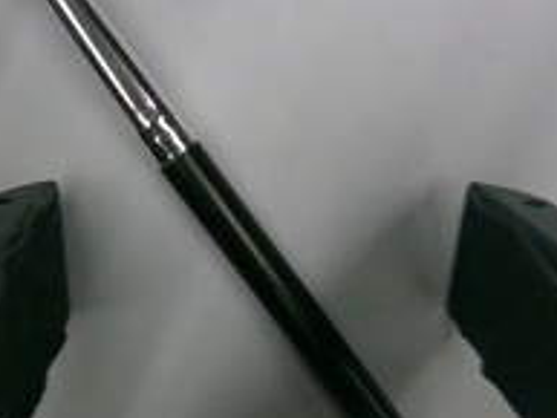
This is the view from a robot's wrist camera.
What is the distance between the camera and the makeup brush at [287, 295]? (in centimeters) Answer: About 10.6 cm.
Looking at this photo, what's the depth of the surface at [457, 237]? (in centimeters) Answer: About 10.8 cm.
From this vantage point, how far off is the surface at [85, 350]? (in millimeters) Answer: About 105 mm.
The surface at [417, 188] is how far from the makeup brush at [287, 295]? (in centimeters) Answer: About 2.8 cm.
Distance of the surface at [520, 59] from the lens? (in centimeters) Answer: About 10.9 cm.
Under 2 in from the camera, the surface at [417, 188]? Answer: No.
